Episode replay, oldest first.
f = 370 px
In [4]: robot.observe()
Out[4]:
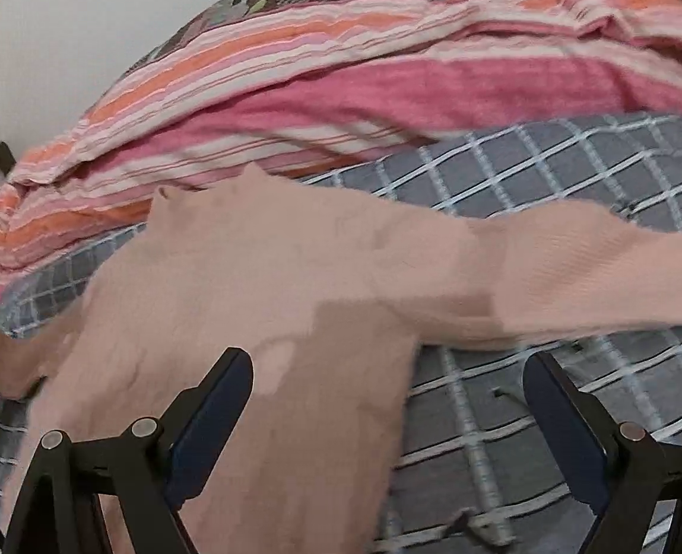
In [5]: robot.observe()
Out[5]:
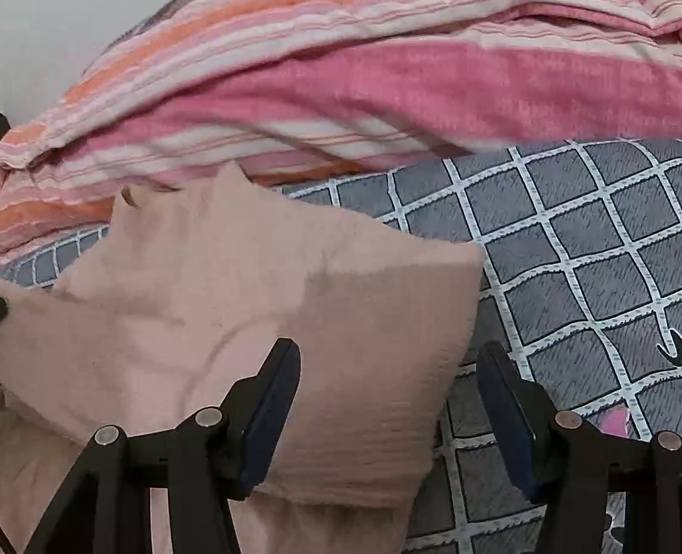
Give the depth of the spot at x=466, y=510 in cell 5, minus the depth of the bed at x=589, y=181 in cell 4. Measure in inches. -4.6 inches
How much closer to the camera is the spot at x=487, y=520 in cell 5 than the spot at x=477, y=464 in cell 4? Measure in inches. 1.2 inches
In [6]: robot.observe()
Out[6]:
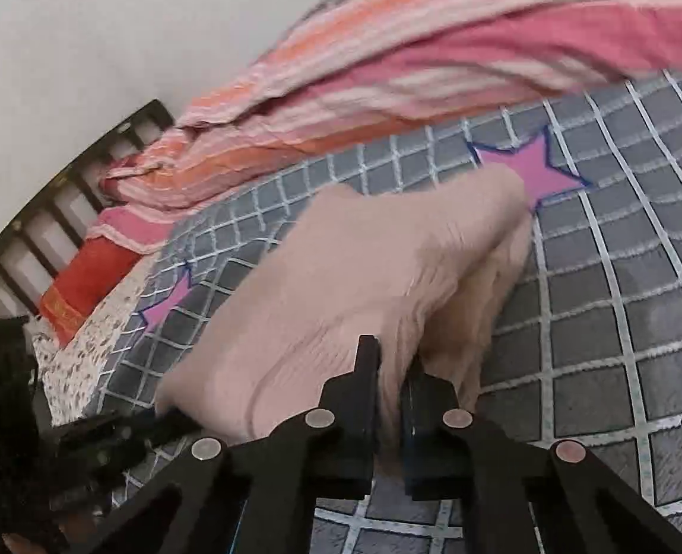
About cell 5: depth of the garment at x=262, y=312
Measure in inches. 8.4 inches
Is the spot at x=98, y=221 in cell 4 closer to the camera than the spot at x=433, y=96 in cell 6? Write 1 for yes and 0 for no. 0
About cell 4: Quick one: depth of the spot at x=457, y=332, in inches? 7.5 inches
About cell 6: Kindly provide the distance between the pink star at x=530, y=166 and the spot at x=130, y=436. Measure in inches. 14.0 inches
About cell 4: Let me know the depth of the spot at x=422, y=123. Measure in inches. 12.2 inches
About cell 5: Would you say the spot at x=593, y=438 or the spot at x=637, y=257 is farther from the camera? the spot at x=637, y=257
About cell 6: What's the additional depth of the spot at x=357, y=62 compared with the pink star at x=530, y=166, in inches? 4.2 inches
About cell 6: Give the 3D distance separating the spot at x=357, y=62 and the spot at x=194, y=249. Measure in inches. 14.0 inches
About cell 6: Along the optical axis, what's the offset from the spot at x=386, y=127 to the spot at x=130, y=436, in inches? -10.1 inches
